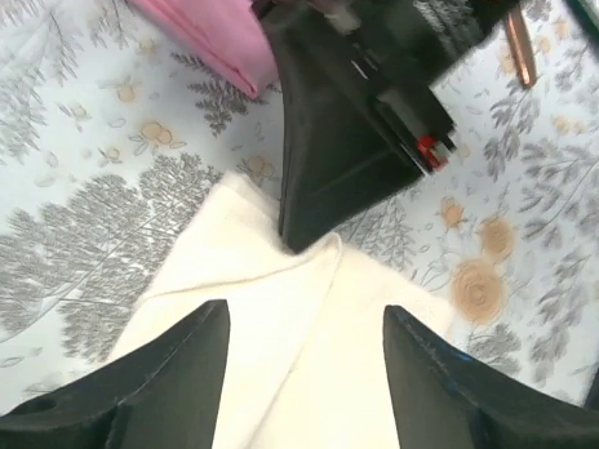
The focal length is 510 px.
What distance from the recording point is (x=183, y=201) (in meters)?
0.271

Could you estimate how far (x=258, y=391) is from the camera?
0.260m

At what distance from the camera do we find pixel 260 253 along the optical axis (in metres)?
0.280

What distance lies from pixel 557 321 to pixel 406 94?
0.231 m

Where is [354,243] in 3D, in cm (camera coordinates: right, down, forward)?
(3.3, 1.1, 30.4)

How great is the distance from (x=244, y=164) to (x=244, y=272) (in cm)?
6.2

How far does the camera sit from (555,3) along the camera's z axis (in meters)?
0.433

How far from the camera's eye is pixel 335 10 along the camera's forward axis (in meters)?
0.192

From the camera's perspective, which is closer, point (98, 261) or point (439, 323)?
point (98, 261)

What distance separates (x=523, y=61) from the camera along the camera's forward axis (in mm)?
394

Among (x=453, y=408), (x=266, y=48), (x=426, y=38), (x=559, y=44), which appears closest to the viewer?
(x=453, y=408)

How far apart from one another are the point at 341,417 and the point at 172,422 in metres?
0.200

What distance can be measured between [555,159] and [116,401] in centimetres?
39.3

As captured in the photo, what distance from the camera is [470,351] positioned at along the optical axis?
0.317 metres

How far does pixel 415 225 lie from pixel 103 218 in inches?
7.29

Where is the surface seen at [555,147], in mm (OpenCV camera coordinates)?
(199, -60, 391)

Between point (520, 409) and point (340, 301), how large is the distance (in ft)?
0.724

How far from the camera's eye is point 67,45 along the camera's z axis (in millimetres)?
269

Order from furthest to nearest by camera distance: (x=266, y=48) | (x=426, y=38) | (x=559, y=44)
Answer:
1. (x=559, y=44)
2. (x=266, y=48)
3. (x=426, y=38)

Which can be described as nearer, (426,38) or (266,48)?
(426,38)

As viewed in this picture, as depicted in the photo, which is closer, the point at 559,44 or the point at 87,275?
the point at 87,275

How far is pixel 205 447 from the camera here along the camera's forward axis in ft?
0.400

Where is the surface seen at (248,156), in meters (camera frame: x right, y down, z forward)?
(-0.029, -0.038, 0.292)
